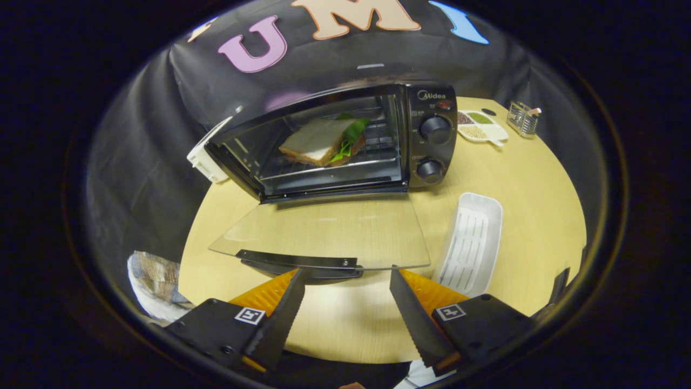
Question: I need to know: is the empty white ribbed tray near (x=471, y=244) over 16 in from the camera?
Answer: No.

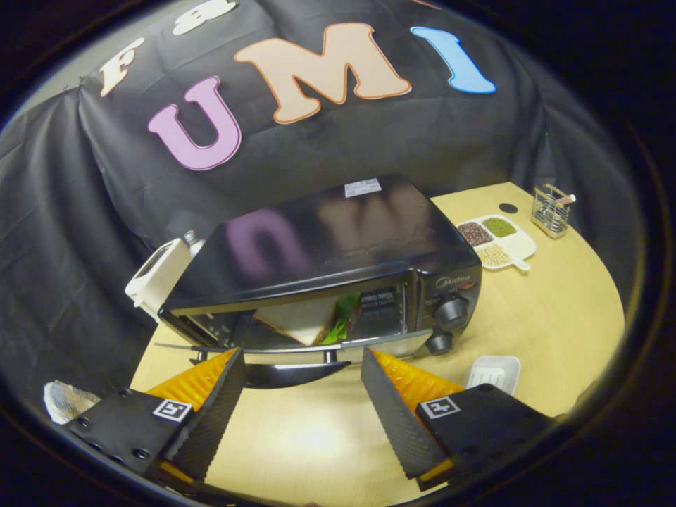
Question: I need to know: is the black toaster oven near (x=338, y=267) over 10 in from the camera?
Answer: No.

